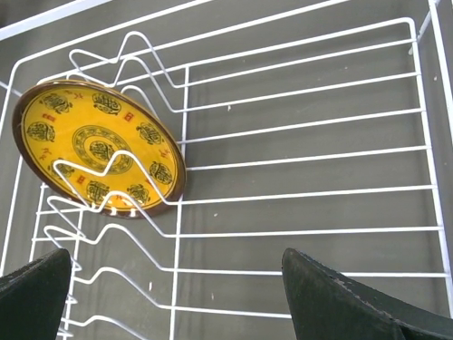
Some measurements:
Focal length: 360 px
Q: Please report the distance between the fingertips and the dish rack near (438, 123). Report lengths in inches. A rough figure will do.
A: 9 inches.
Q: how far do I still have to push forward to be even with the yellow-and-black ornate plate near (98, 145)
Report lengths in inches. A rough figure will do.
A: 6 inches.
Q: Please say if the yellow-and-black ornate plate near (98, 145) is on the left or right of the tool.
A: Left.
